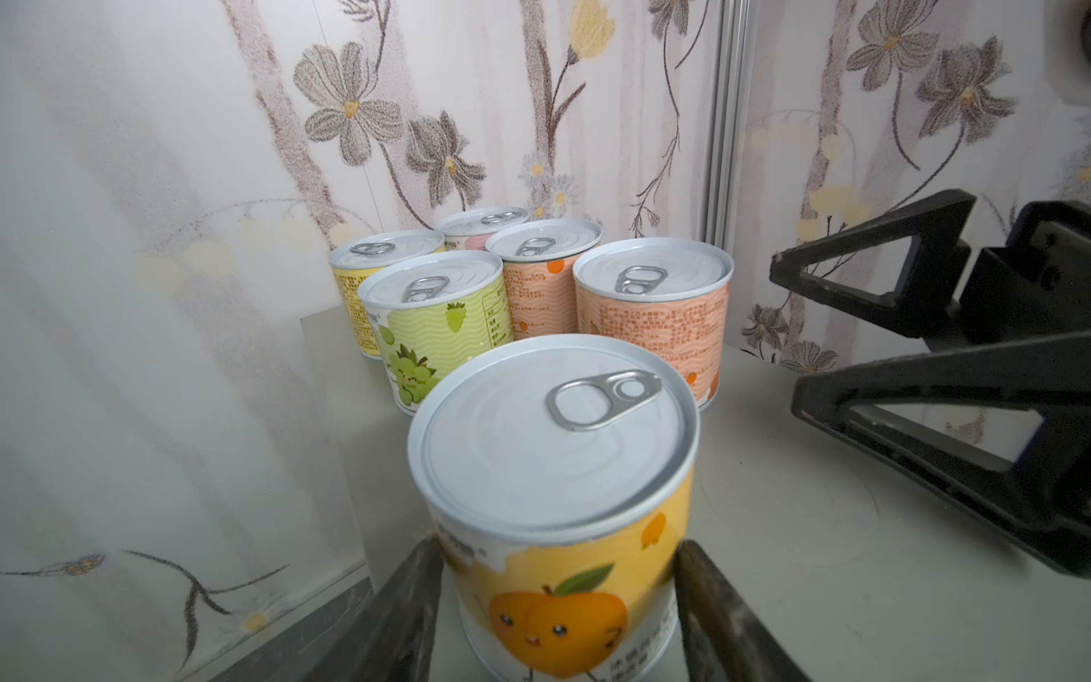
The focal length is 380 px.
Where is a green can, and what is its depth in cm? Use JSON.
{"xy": [433, 302], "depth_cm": 17.4}
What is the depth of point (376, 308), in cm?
18.1
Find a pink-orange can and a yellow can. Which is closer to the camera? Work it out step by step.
Pink-orange can: at (653, 287), depth ≈ 16.5 cm
Yellow can: at (554, 432), depth ≈ 9.6 cm
Compare the depths: 9.6 < 16.5
Closer to the camera: yellow can
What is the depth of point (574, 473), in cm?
8.5
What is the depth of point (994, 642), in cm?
10.1
